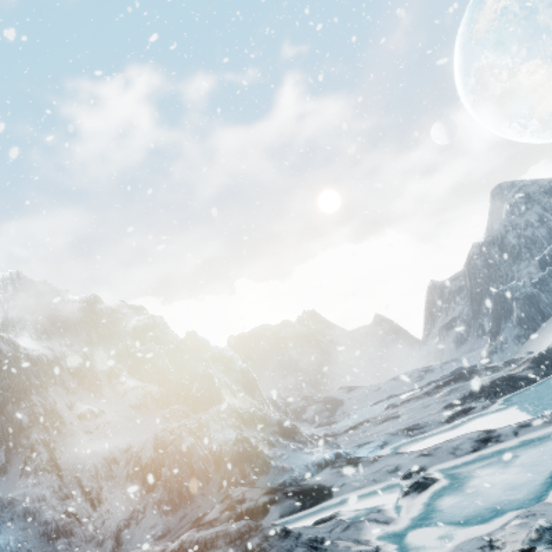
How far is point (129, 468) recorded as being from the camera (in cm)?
2361

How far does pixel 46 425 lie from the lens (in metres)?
30.2

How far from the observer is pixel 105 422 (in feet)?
108

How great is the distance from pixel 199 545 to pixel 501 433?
1116cm

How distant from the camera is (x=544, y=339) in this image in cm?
4180

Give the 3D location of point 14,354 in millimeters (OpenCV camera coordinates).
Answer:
(-21261, 6536, 34251)

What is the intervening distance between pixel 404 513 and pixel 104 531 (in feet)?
54.6

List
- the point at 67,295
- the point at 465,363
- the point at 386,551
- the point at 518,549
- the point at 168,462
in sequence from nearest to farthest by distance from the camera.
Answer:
the point at 518,549 < the point at 386,551 < the point at 168,462 < the point at 67,295 < the point at 465,363

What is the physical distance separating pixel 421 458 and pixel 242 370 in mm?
30734

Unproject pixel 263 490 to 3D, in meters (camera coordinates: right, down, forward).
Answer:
(-0.56, 8.82, 17.40)

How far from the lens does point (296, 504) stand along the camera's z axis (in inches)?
621

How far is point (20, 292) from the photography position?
4659 cm

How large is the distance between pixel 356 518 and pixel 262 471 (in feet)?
31.7

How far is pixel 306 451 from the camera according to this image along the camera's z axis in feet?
78.7

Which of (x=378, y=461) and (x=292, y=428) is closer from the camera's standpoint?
(x=378, y=461)

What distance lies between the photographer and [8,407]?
3025cm

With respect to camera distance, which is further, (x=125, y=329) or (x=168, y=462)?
(x=125, y=329)

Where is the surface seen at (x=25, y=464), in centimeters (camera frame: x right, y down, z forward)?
(-1485, 1121, 2452)

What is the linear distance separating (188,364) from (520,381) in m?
28.6

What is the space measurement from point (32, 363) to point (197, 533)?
31.5m

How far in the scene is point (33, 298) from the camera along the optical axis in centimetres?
4735

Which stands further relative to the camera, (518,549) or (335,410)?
(335,410)

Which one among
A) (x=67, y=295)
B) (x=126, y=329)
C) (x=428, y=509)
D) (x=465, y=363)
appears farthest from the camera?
(x=465, y=363)
